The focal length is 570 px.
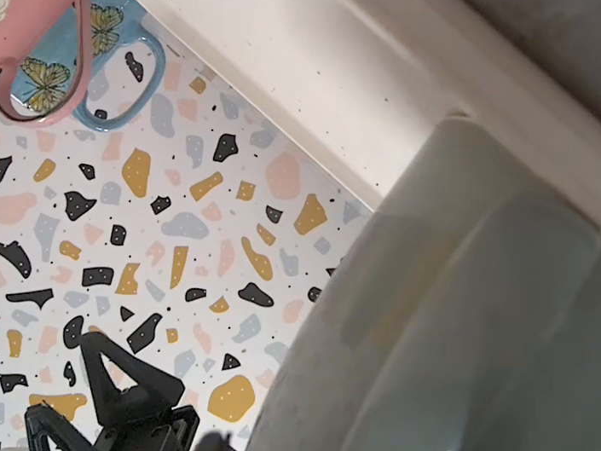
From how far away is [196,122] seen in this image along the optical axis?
0.823 m

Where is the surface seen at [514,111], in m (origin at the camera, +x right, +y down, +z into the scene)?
(0.031, -0.016, 0.080)

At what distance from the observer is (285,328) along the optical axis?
0.844 m

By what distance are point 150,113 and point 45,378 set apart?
37.1 centimetres

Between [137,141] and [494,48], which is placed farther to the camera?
[137,141]

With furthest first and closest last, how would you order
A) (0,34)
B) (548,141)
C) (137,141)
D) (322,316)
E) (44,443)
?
(137,141) > (44,443) > (0,34) > (322,316) > (548,141)

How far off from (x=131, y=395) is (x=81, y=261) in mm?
440

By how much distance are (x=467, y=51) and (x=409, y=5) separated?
10 mm

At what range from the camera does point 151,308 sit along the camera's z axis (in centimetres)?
84.3

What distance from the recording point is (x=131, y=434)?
1.449 feet

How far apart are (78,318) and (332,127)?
66.7 centimetres

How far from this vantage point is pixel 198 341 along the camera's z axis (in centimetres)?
84.7

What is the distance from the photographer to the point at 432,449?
8.2 centimetres

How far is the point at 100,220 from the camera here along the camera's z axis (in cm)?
83.4

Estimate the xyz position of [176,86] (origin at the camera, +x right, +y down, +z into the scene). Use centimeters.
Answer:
(-17.8, -19.1, 82.0)

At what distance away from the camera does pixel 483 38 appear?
81 millimetres

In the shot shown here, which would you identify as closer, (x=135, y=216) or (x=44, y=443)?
(x=44, y=443)

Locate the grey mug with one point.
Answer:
(401, 336)
